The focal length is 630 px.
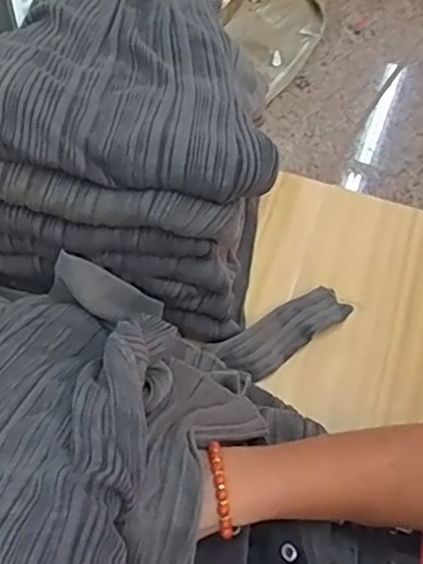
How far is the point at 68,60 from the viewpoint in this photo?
48.0 centimetres

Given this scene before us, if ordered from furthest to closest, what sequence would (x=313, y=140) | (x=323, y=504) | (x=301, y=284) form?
(x=313, y=140) → (x=301, y=284) → (x=323, y=504)

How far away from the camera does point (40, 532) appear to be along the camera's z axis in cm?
35.6

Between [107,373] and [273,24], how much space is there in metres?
1.66

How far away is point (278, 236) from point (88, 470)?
0.32 meters

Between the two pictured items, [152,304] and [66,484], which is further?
[152,304]

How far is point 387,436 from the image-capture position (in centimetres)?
44.9

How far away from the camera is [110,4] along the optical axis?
20.83 inches

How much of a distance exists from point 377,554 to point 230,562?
0.363 ft

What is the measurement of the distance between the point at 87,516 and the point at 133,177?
0.22 m

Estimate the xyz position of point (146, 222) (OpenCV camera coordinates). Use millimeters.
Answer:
(-48, -44, 457)

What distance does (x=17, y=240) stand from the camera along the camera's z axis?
0.51 metres

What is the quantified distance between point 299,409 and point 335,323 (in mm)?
87

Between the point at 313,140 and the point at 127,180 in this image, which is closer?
the point at 127,180

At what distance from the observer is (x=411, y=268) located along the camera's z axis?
63.2cm

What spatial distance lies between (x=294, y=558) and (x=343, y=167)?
130.8 cm

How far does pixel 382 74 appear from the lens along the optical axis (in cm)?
177.7

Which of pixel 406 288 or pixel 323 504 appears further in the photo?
pixel 406 288

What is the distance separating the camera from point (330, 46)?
1842 millimetres

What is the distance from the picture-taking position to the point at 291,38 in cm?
183.5

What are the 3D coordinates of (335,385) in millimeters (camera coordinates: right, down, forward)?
(106, 89, 559)

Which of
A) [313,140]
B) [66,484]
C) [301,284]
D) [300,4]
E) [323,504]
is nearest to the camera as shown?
[66,484]

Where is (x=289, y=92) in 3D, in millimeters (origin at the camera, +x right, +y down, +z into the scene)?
(212, -520, 1737)
